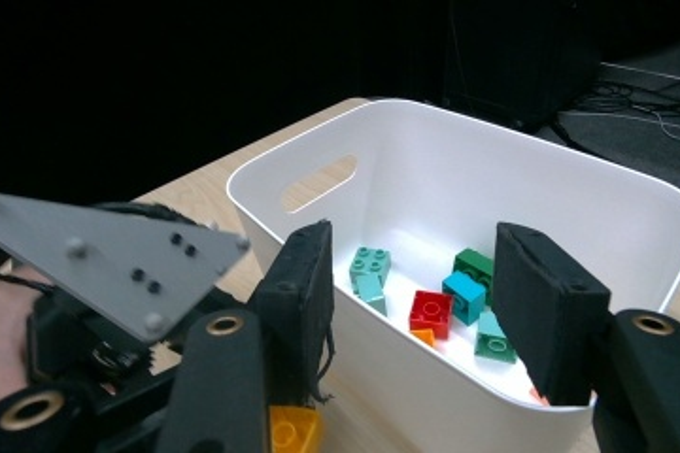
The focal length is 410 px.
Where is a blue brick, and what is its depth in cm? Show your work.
Pixel: (463, 295)
Edges: (454, 306), (477, 283)
Apparent size = √((477 − 454)² + (306 − 283)²) = 33 px
Physical size ≈ 2.7 cm
Distance = focal length × physical size / apparent size = 410 × 2.7 / 33 = 33.5 cm
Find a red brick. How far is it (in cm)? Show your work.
Pixel: (431, 314)
Edges: (410, 312), (449, 317)
Apparent size = √((449 − 410)² + (317 − 312)²) = 39 px
Physical size ≈ 3.2 cm
Distance = focal length × physical size / apparent size = 410 × 3.2 / 39 = 33.6 cm
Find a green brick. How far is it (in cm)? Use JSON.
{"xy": [475, 265], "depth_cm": 35.3}
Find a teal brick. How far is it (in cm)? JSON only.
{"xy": [369, 265], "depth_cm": 38.2}
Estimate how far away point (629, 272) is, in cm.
27.3
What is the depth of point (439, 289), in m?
0.376
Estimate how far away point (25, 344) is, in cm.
17.7
